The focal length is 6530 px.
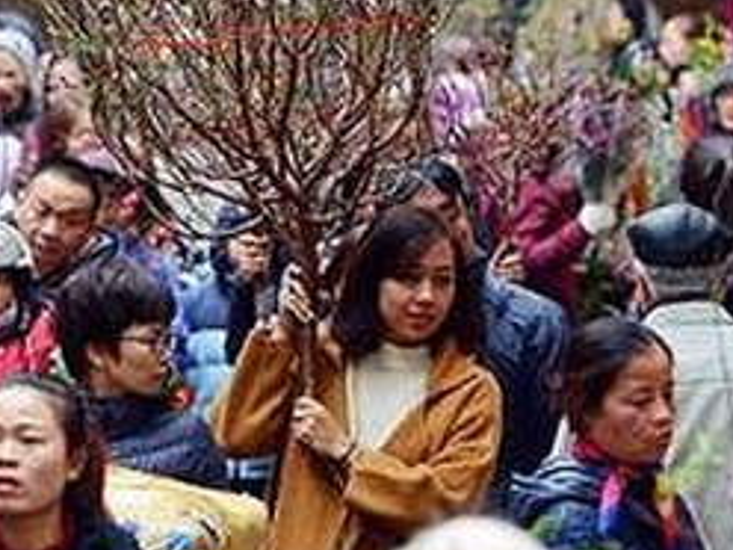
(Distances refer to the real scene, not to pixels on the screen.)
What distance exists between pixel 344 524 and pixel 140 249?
482 cm

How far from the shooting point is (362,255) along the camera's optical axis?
1556 cm

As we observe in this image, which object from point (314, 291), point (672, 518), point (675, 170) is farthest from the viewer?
point (675, 170)

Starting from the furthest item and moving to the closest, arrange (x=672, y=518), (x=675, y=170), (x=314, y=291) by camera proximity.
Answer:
(x=675, y=170), (x=314, y=291), (x=672, y=518)

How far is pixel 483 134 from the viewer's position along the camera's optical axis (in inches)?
961

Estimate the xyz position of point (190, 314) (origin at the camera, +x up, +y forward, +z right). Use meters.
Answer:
(-0.13, 21.75, -0.59)

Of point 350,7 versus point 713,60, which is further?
point 713,60

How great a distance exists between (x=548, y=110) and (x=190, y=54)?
28.1 feet

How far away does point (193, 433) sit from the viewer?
15.8m

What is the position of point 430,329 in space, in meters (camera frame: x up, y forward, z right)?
(-0.13, 15.54, 0.15)

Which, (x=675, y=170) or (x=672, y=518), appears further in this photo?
(x=675, y=170)

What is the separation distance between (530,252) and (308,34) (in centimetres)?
646

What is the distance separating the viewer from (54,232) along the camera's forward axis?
18.9 metres

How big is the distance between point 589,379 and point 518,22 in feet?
73.0

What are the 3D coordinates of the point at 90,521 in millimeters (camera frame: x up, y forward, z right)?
(-477, 12633, -534)

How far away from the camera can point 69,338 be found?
52.5 ft

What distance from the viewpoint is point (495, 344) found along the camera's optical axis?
55.9ft

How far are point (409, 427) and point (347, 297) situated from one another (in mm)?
422

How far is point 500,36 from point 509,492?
1568 centimetres

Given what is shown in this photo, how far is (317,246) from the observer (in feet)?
54.7

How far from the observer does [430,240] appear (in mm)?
15466

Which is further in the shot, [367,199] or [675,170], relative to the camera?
[675,170]
